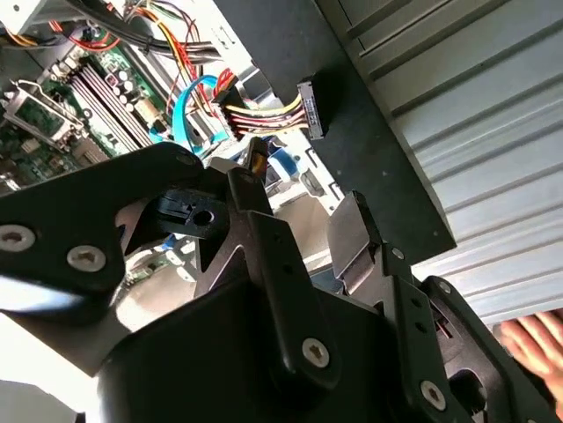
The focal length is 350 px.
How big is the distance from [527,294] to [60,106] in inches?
21.83

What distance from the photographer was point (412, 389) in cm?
6.7

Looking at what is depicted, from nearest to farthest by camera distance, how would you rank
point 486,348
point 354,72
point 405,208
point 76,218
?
point 76,218 < point 486,348 < point 354,72 < point 405,208

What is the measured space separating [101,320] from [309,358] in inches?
1.59

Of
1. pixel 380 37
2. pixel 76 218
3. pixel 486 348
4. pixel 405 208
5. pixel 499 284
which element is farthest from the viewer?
pixel 499 284

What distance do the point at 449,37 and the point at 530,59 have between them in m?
0.067

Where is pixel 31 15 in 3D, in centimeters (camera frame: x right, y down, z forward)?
(-12.6, -9.8, 17.5)

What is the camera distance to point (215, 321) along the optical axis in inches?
2.72

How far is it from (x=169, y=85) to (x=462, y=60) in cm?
26.9

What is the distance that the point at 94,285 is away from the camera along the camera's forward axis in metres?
0.063

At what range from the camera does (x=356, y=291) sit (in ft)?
0.383

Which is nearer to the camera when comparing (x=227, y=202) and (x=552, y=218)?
(x=227, y=202)

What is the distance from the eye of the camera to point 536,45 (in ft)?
0.899

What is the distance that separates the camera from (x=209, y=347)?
0.064 meters

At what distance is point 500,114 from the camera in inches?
12.02

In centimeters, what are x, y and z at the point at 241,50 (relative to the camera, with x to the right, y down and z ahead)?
(-1.7, -7.2, 15.6)

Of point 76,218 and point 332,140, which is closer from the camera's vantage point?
point 76,218

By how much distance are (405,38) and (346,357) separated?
11.43 inches

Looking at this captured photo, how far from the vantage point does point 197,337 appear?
2.52 inches

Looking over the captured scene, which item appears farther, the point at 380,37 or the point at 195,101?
the point at 195,101

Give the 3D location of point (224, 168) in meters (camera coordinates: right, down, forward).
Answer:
(-0.019, -0.014, 0.119)

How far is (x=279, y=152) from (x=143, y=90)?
0.219 metres

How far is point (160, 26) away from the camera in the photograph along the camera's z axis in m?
0.266
